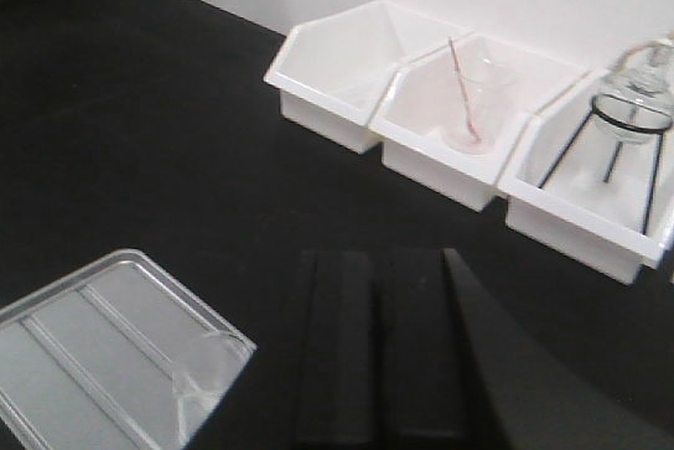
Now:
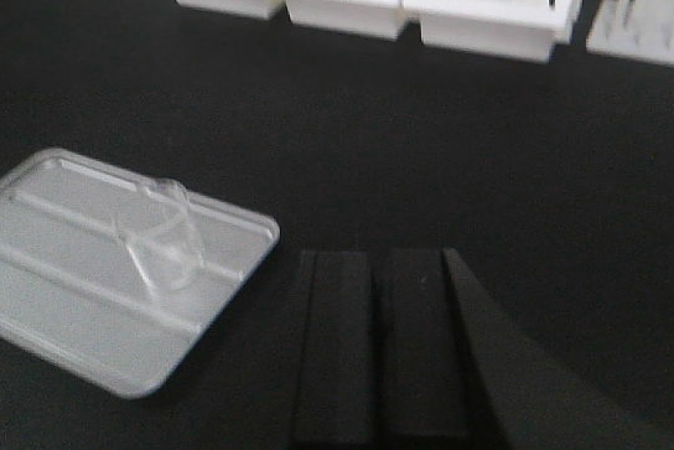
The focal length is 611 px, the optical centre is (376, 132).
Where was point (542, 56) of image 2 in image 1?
[625, 275]
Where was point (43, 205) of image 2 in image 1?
[108, 306]
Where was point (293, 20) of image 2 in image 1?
[384, 162]
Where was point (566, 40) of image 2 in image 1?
[654, 267]
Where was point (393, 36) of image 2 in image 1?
[478, 207]
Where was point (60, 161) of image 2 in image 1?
[135, 265]
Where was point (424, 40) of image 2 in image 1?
[508, 220]
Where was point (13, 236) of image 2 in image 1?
[71, 333]
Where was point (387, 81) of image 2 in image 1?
[463, 258]
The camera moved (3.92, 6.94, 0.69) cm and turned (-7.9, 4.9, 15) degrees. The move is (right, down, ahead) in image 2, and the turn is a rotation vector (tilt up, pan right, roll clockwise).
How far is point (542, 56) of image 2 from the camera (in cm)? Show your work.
Same point in image 1: (625, 275)
Lens distortion: small
Corrected for the turn = (625, 275) rotated by (7.9, -4.9, -15) degrees = (579, 127)
Parallax in y = 127 - 56 = 71 px
Pixels from centre = 127 - 132 = -5 px
Depth = (focal length * move down - pixels from centre * move ahead) / parallax = (611 * 6.94 - (-5) * 0.69) / 71 = (4240.34 - (-3.45)) / 71 = 4243.79 / 71 = 59.8 cm
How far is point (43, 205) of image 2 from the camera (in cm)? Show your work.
Same point in image 1: (108, 306)
Lens distortion: small
Corrected for the turn = (108, 306) rotated by (7.9, -4.9, -15) degrees = (99, 293)
Parallax in y = 293 - 205 = 88 px
Pixels from centre = 293 - 132 = 161 px
Depth = (focal length * move down - pixels from centre * move ahead) / parallax = (611 * 6.94 - 161 * 0.69) / 88 = (4240.34 - 111.09) / 88 = 4129.25 / 88 = 46.9 cm
